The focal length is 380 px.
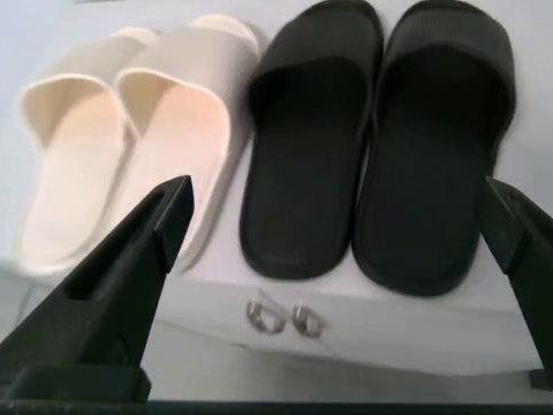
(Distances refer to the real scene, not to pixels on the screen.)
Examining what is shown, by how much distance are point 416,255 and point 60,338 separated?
212 mm

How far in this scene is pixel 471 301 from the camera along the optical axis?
0.789ft

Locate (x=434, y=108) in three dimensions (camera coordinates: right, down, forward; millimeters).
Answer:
(118, -73, 268)

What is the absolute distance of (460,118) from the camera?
0.860 feet

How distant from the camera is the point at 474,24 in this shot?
25.7cm

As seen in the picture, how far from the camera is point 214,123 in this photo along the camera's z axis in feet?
1.032

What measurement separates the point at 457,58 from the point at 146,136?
9.99 inches

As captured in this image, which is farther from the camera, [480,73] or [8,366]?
[480,73]

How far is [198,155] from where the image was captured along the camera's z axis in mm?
307

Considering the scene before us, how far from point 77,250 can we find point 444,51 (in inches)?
12.23

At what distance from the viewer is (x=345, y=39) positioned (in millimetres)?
286

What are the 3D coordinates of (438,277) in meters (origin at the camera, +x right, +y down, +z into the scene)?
(0.105, 0.045, 0.234)

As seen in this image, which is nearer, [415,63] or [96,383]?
[96,383]

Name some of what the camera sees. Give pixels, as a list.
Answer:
- black slippers (376, 137)

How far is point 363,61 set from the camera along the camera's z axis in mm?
274

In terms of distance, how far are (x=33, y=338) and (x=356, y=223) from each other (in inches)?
8.32

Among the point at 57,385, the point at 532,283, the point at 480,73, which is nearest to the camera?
the point at 57,385

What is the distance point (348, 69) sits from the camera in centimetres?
28.0
